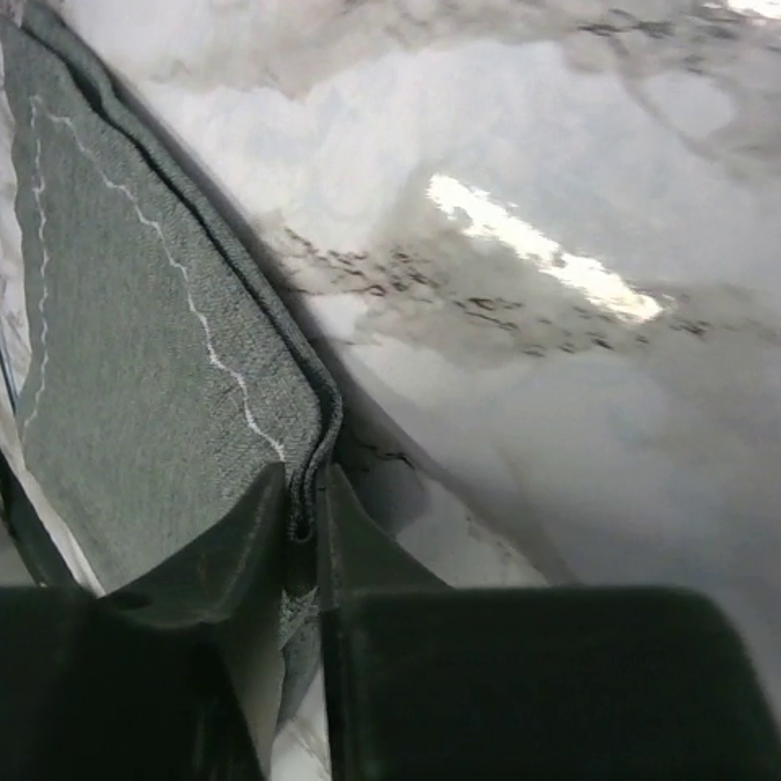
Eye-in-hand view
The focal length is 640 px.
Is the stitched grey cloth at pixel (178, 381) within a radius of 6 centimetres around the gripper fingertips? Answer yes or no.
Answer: no
